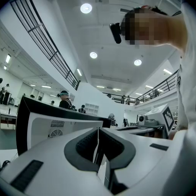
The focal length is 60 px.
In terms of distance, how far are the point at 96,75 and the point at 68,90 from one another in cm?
294.5

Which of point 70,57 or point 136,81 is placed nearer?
point 70,57

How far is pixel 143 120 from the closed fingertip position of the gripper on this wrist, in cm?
14.2

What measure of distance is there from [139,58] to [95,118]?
4.48 metres

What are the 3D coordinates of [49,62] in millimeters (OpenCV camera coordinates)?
(-2034, -1508, 1761)

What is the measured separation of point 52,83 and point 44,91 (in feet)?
6.91

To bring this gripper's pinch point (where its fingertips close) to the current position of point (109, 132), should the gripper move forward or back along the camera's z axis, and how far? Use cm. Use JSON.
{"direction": "back", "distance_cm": 2.2}

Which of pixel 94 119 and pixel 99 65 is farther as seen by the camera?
pixel 99 65

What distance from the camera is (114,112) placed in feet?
12.29

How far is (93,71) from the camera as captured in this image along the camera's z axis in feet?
15.72

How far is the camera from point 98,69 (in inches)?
176.63

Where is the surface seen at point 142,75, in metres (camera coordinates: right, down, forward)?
(3.552, -1.852, 3.817)

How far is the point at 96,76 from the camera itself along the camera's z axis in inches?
211.19

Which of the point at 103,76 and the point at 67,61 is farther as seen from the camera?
the point at 103,76

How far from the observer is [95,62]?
3.92 meters

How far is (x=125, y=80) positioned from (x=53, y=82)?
556.3 centimetres

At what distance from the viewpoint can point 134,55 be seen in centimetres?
270.0

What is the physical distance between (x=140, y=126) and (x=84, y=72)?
16.624 ft

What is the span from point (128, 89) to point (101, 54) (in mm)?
4533

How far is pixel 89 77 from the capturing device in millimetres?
5369

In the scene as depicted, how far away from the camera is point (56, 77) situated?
92.61 inches

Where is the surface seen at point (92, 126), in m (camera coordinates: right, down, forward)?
(-0.037, 0.200, 0.384)

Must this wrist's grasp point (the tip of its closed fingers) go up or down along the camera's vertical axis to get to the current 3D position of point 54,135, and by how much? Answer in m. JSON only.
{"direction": "down", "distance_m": 0.163}

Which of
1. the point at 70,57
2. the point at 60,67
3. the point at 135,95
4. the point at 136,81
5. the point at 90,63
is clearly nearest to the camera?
the point at 60,67

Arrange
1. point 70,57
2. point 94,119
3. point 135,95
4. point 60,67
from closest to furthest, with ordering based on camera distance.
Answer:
1. point 94,119
2. point 60,67
3. point 70,57
4. point 135,95

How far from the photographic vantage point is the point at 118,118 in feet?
11.83

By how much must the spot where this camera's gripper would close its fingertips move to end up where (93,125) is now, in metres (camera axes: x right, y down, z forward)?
(-0.039, 0.138, 0.273)
